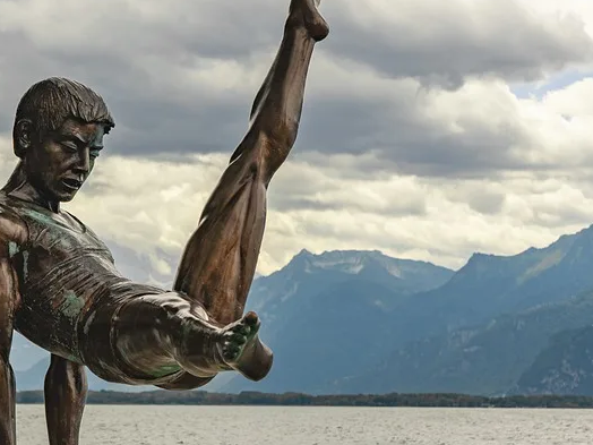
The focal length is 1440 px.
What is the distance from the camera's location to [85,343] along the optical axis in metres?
8.05

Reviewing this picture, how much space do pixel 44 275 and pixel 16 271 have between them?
22cm

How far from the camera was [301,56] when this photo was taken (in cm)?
891

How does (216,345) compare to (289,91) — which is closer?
(216,345)

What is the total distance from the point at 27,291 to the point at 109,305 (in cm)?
86

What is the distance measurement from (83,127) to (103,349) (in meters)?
1.71

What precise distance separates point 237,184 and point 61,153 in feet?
3.81

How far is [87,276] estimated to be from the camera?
27.6ft

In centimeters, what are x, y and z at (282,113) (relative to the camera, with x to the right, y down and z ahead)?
(-9, -66, 878)

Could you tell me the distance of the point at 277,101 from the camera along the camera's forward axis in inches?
346

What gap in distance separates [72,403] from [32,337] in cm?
104

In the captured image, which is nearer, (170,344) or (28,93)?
(170,344)

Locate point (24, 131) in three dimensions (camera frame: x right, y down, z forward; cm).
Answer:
(-171, -57, 899)

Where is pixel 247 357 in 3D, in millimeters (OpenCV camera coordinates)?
(-239, 651, 6992)

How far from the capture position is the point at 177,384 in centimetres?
809

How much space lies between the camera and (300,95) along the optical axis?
349 inches

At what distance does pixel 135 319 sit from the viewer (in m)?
7.56

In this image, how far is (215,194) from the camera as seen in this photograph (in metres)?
8.65

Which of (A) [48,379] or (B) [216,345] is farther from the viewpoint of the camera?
(A) [48,379]

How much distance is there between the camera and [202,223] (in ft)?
28.2

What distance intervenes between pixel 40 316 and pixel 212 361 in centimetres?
189
